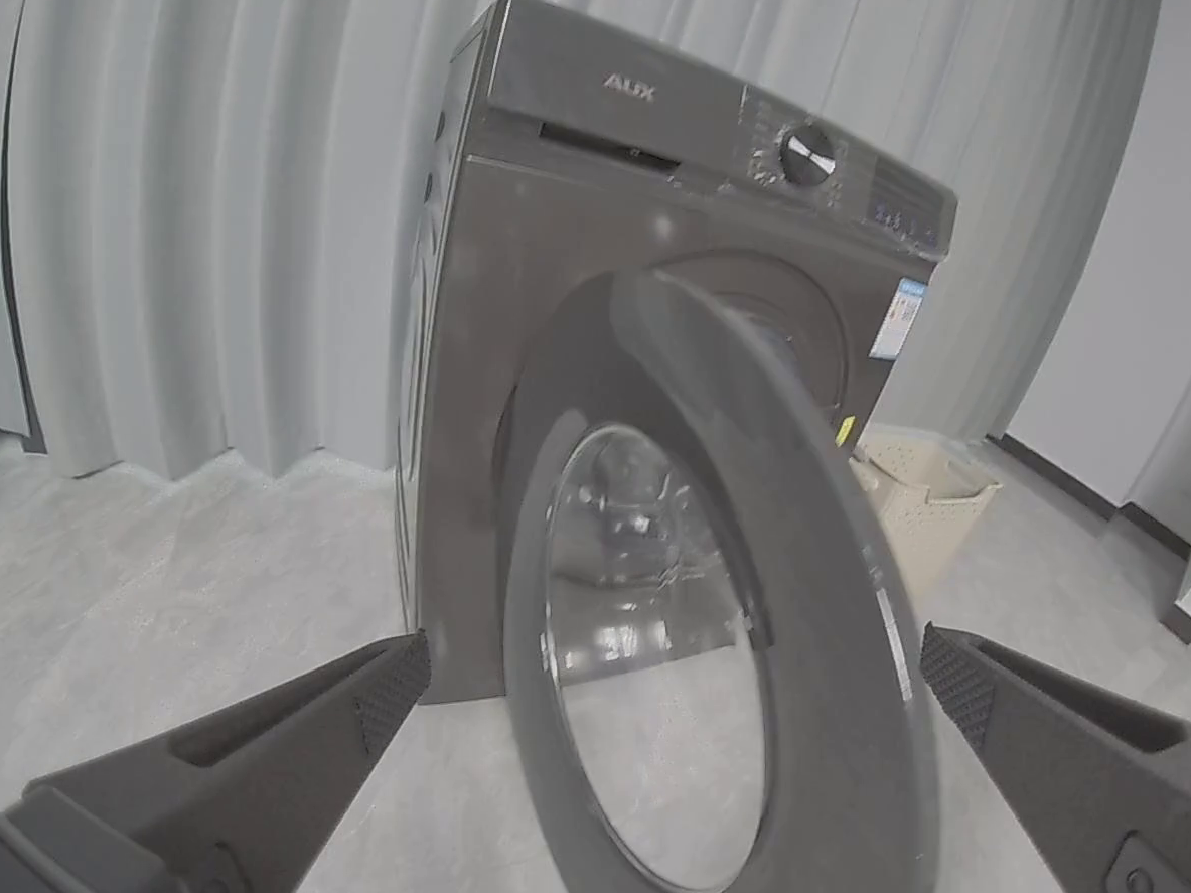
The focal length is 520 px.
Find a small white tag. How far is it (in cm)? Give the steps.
Position in the image: (910, 294)
Edges: (882, 358), (915, 280)
Size in pixels = sqrt((915 - 882)^2 + (358 - 280)^2) = 85 px
Real size ≈ 11.4 cm
Distance = focal length * real size / size in pixels = 520 * 11.4 / 85 = 69.7 cm
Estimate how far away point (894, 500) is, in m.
0.963
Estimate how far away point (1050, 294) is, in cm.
208.8
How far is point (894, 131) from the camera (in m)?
1.239
